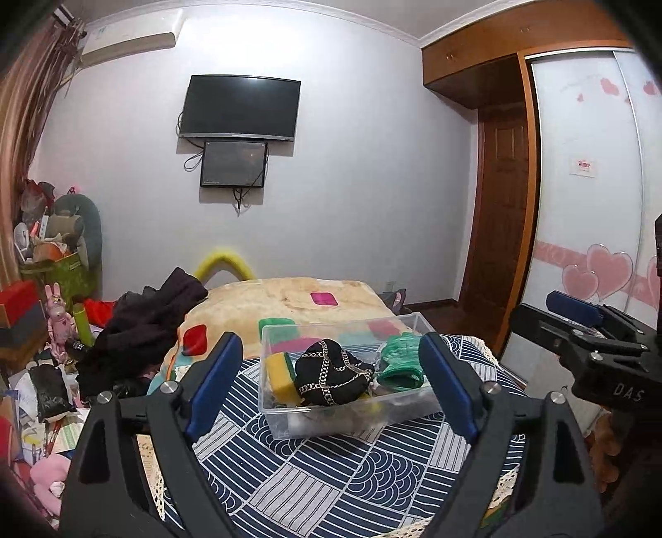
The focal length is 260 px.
**Question:** Which one is more distant from the lens: the blue-and-white patterned cloth near (331,476) or the beige blanket near (290,302)?
**Answer:** The beige blanket.

**Question:** How far would I have to move to get from the blue-and-white patterned cloth near (331,476) to the point at (363,72) in a straight line, in centimeters?
**Answer:** Around 214.3 centimeters.

**Question:** I want to know how far the beige blanket near (290,302) is from the yellow sponge near (279,375). Answer in centimeters.
**Answer:** Around 57.5 centimeters.

**Question:** Could you estimate how far the point at (363,72) is from the camera, in centimeters?
**Answer:** Around 149.6 centimeters.

**Question:** Work out how far the yellow sponge near (279,375) is from the camera's viewpoint. Answer in centimeters.
**Answer:** Around 27.1 centimeters.

**Question:** I want to know how far the point at (492,107) is from the camera. Answer in centimeters.
**Answer:** Around 169.2 centimeters.

**Question:** Does the point at (473,200) or the point at (325,72) sit farther from the camera?
**Answer:** The point at (473,200).

